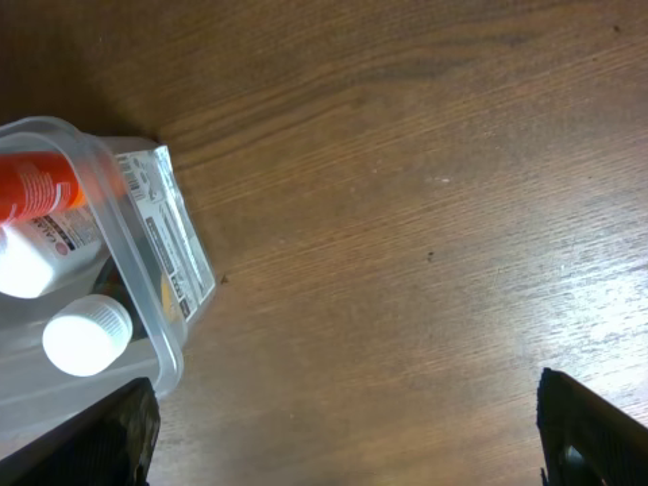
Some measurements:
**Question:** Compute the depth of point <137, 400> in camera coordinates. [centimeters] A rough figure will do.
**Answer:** 9 centimeters.

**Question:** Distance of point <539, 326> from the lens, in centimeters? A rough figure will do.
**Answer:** 28 centimeters.

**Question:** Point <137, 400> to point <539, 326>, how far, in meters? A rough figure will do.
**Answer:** 0.27 meters.

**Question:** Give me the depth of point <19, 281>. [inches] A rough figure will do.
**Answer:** 7 inches.

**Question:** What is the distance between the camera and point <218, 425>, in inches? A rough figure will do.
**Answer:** 13 inches.

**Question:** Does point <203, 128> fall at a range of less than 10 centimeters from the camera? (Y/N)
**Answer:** N.

